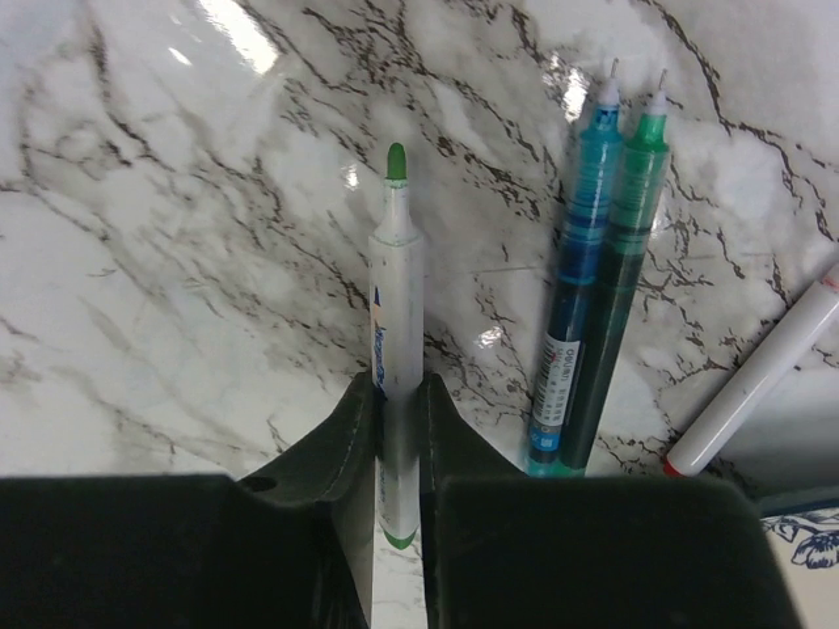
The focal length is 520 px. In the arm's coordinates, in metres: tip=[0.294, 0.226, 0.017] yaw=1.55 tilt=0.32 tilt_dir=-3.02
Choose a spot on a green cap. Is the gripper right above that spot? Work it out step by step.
Green cap: at (397, 164)
Going straight down, the gripper lands at: (402, 385)
Offset right in the image ≈ 0.002 m
Offset up in the image ≈ 0.065 m
Image right, in the arm's axes = (cos(yaw), sin(yaw)) = (cos(1.55), sin(1.55)) = (0.021, 1.000)
Image up, in the arm's axes = (-sin(yaw), cos(yaw)) = (-1.000, 0.021)
Move = offset right * image right + offset up * image up = 0.002 * (0.021, 1.000) + 0.065 * (-1.000, 0.021) = (-0.065, 0.003) m
Target = tip + move = (0.294, 0.226) + (-0.065, 0.003) = (0.229, 0.229) m
Length of the move = sqrt((-0.065)^2 + 0.003^2) = 0.065 m
Lined up (within 0.02 m)? 0.065 >= 0.02, so no
